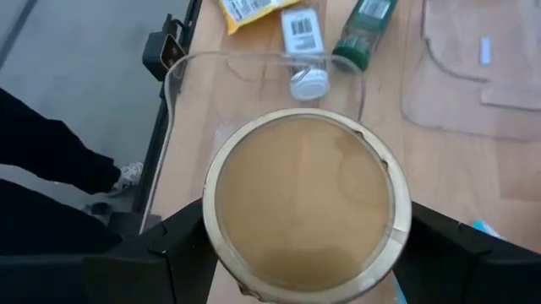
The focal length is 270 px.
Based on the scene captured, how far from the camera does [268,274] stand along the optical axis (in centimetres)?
7.0

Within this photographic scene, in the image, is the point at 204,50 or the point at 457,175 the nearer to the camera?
the point at 457,175

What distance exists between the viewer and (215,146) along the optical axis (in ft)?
1.08

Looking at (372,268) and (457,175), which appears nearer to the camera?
(372,268)

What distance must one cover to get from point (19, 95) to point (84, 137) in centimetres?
55.9

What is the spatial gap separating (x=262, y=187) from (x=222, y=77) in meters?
0.31

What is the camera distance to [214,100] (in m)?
0.35

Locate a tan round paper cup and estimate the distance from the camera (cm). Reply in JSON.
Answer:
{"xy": [308, 198], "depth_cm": 7.9}

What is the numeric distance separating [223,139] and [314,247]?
0.886 ft

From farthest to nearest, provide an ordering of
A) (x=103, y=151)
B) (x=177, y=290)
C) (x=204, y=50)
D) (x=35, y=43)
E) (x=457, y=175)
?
(x=35, y=43)
(x=103, y=151)
(x=204, y=50)
(x=457, y=175)
(x=177, y=290)

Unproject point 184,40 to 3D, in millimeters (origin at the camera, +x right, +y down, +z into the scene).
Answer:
(-125, -163, 390)

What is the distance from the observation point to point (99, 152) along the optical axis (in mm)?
1300

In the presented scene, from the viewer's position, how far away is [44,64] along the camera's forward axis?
1.55 meters

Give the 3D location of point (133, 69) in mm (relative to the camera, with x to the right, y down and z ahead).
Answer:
(-733, -446, 1439)

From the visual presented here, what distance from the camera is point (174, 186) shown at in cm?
31.9

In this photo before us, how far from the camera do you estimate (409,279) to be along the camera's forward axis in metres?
0.08

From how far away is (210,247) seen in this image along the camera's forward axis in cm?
8.3

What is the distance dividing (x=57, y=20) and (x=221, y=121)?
198.4 centimetres
